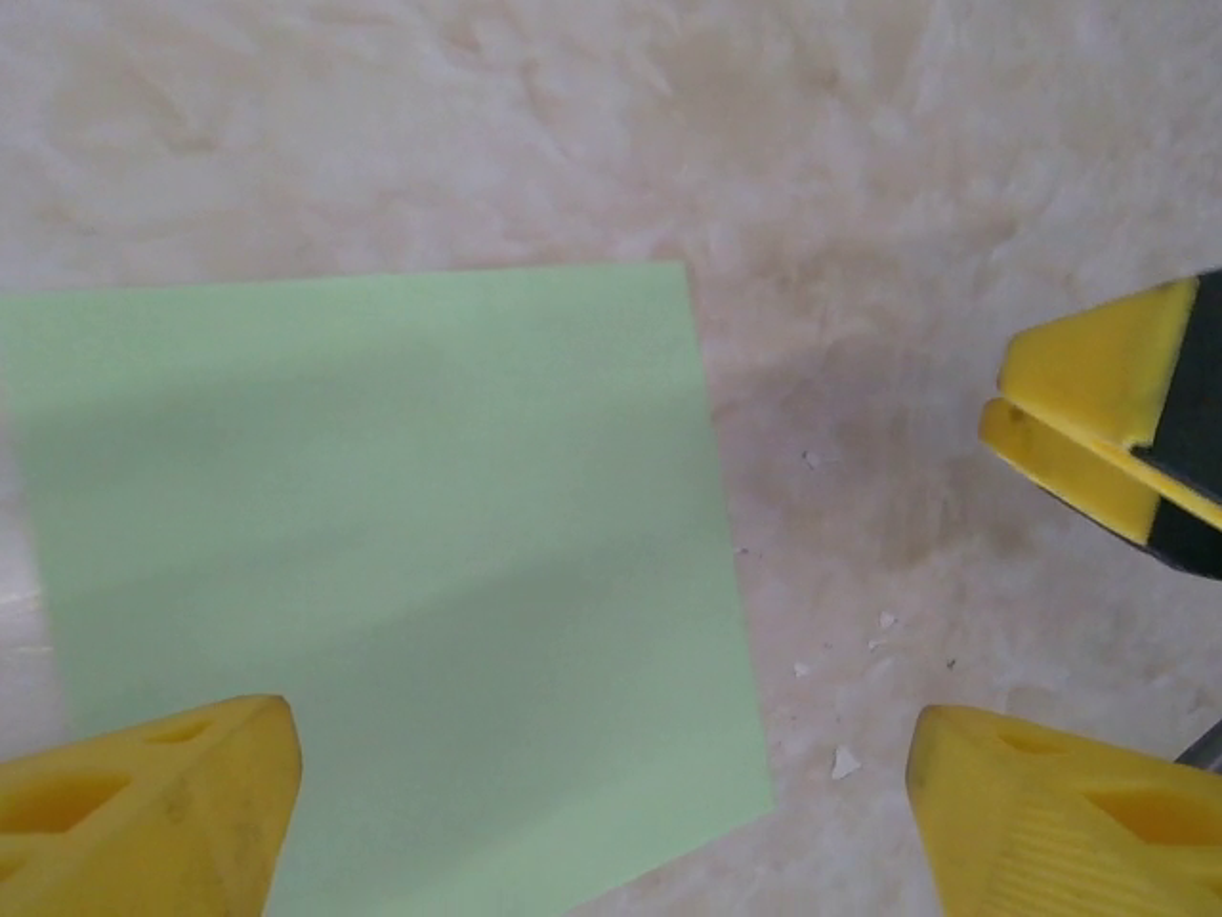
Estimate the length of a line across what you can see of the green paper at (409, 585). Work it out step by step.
Actual span ≈ 19.4 cm
Edge pixels: (56, 642), (727, 534)
Apparent span = √((727 - 56)² + (642 - 534)²) = 680 px
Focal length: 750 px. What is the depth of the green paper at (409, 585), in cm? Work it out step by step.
Depth = focal length × actual span / apparent span = 750 × 19.4 / 680 = 21.4 cm
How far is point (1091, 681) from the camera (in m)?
0.360
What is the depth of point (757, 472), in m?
0.272
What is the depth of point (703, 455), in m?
0.261
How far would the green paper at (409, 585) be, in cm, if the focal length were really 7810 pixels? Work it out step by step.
Depth = focal length × actual span / apparent span = 7810 × 19.4 / 680 = 222.8 cm
